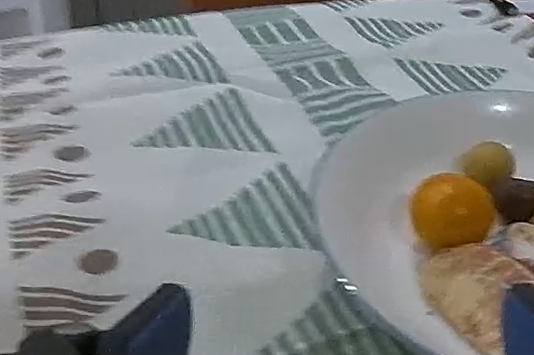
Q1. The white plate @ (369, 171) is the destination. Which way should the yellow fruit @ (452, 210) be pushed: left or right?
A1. Left.

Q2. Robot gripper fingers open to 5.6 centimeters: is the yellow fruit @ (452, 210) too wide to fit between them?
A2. No.

